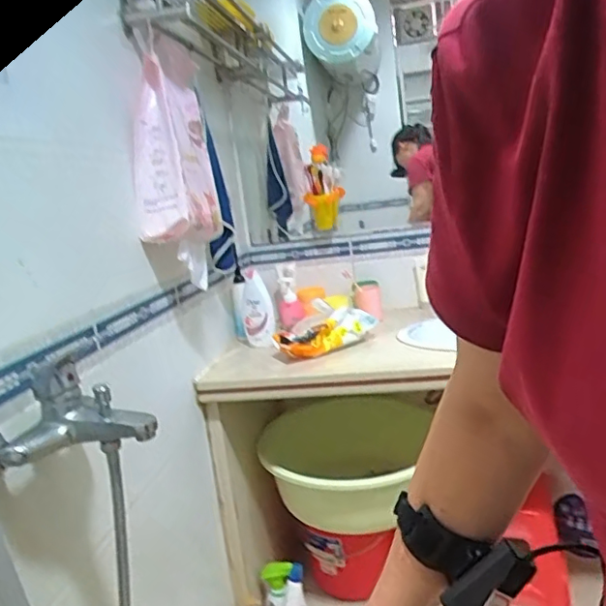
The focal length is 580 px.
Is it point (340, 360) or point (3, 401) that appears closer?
point (3, 401)

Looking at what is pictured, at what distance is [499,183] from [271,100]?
178.5cm

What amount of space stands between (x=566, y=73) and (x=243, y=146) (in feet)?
5.00

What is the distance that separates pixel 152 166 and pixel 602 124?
0.93 meters

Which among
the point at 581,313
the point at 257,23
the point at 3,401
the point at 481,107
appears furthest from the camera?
the point at 257,23

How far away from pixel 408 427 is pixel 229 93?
1031 mm

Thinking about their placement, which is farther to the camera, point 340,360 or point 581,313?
point 340,360

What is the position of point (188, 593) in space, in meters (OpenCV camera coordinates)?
(-0.270, 0.684, 1.358)

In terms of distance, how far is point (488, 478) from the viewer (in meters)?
0.43

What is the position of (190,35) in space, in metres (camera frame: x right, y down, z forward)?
(-0.262, -0.623, 1.344)

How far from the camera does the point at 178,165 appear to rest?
103.5cm

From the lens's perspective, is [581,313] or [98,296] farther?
[98,296]

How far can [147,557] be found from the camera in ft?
4.01

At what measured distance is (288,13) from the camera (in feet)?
7.99

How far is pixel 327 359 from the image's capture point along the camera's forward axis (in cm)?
127.9

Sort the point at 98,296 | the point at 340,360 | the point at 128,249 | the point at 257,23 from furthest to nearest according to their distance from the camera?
the point at 257,23
the point at 340,360
the point at 128,249
the point at 98,296

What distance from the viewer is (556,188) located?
9.07 inches

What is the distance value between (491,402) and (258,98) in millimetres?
1586

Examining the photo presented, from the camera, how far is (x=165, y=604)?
4.176 ft

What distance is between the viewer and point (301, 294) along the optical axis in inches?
60.48

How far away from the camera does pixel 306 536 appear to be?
4.997ft

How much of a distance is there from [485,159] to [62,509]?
0.70 meters

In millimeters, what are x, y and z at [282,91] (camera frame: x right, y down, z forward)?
(-71, -724, 1978)
